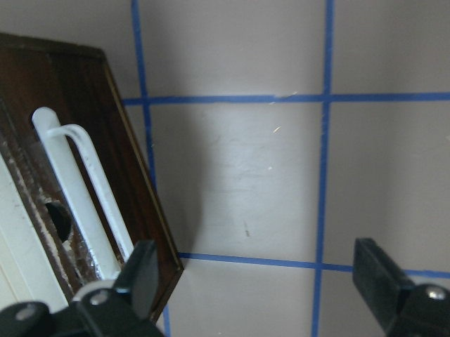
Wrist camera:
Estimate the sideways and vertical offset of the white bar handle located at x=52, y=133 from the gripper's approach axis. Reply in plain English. Aligning the claw with the white bar handle located at x=52, y=133 in the end effector's frame takes 17.6 centimeters left and 3.9 centimeters up.
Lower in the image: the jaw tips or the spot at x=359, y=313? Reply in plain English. The spot at x=359, y=313 is lower in the image.
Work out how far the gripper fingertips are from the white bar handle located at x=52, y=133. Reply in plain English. Right now, the white bar handle located at x=52, y=133 is 23.2 centimeters from the gripper tips.
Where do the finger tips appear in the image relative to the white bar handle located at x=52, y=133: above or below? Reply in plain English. In the image, the finger tips are below the white bar handle located at x=52, y=133.
